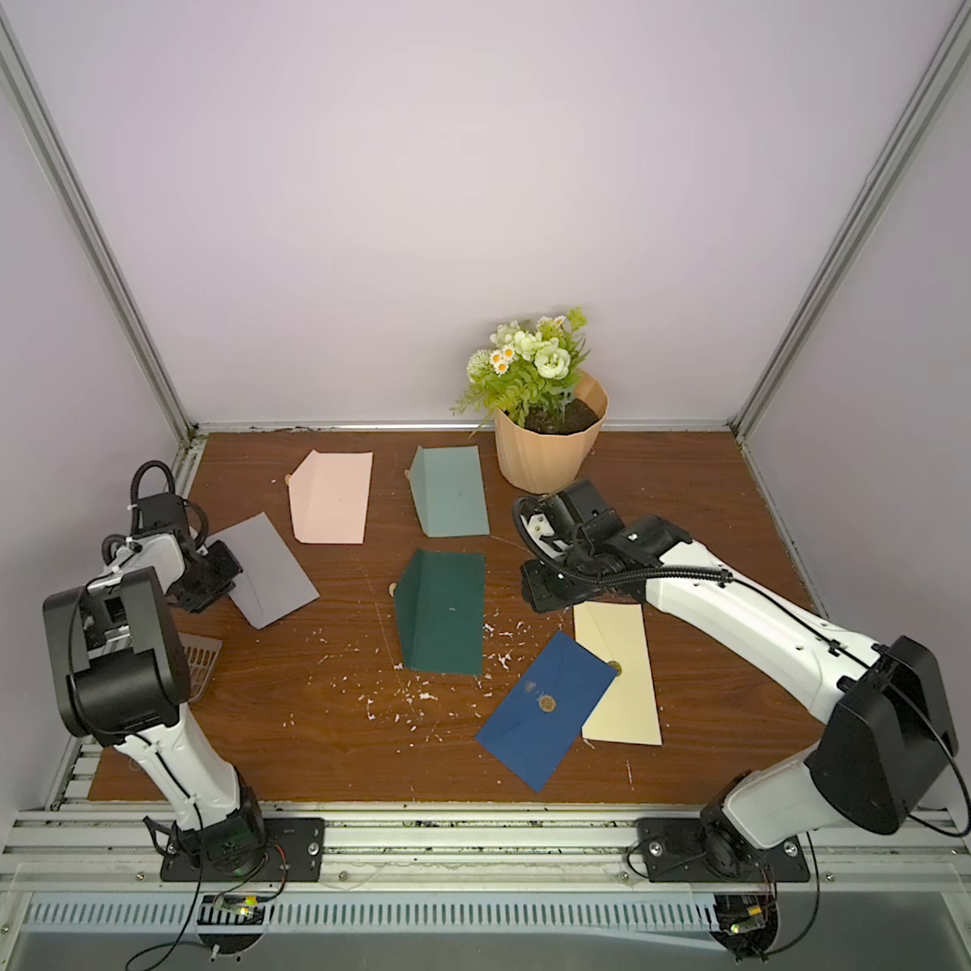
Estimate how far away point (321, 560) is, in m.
1.036
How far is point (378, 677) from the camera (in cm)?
89.9
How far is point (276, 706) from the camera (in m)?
0.876
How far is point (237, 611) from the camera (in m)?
0.935
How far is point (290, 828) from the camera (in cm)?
76.5
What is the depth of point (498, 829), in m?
0.776
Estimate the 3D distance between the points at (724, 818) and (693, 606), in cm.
29.2
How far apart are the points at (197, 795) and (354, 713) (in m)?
0.293
